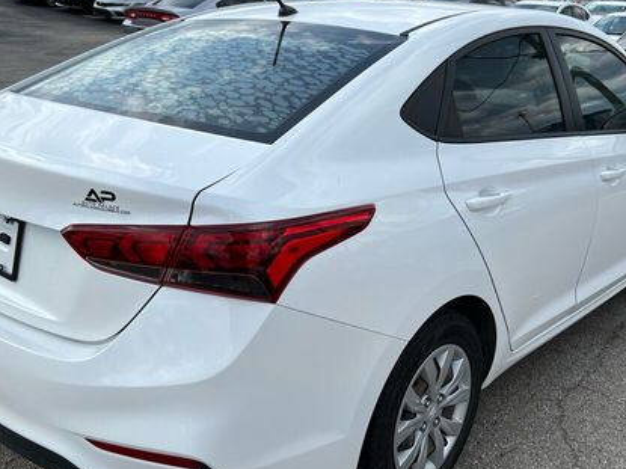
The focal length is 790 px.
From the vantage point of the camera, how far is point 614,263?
12.8 ft

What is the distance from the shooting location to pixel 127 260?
6.79 feet

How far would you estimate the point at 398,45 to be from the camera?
276 centimetres

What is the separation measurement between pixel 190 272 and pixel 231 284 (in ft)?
0.36

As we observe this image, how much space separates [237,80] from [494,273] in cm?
112

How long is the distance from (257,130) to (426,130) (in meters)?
0.61

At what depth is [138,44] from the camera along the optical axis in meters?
3.31

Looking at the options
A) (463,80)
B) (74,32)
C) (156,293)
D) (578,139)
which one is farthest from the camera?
(74,32)

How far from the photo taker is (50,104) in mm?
2712

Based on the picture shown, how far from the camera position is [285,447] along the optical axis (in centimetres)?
215

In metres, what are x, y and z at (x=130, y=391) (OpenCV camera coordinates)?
(-0.48, 0.41, 2.04)

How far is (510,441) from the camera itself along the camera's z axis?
324cm

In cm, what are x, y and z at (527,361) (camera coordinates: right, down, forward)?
(108, 64, 396)

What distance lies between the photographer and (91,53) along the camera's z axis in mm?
3421

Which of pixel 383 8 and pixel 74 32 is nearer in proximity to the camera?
pixel 383 8

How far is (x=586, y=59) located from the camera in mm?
3742

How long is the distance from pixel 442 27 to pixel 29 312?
5.77 ft

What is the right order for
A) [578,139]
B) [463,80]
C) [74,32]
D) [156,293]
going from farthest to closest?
1. [74,32]
2. [578,139]
3. [463,80]
4. [156,293]

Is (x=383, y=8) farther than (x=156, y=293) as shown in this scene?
Yes

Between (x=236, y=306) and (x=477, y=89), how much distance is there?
55.9 inches

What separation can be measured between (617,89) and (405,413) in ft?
7.40

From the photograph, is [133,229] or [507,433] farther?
[507,433]

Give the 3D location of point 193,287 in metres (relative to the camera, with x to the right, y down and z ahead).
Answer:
(-0.31, 0.14, 2.02)
